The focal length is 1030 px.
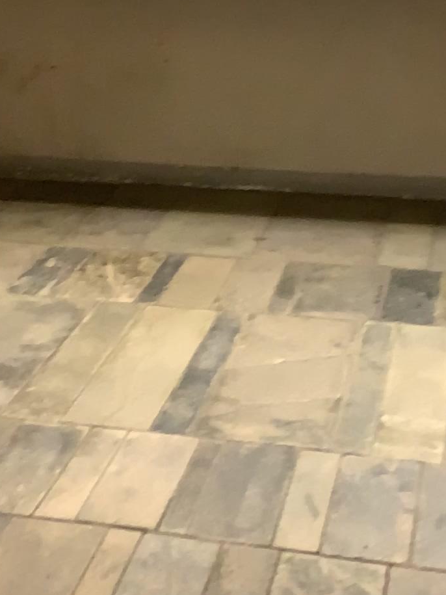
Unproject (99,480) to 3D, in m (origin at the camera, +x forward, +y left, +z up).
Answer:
(1.97, 0.23, -0.35)

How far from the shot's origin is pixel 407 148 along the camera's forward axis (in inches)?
129

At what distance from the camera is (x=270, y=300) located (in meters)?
2.67

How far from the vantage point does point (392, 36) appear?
3.13m

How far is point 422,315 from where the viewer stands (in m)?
2.57

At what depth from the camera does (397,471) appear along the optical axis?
1975 millimetres

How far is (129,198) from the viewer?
343 cm

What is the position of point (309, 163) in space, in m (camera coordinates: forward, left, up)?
(3.37, -0.29, 0.44)

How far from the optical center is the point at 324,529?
182cm

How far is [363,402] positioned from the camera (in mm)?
2201

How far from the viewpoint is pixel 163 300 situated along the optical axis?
8.84 feet

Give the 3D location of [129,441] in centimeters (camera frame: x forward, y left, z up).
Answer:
(209, 19, -29)
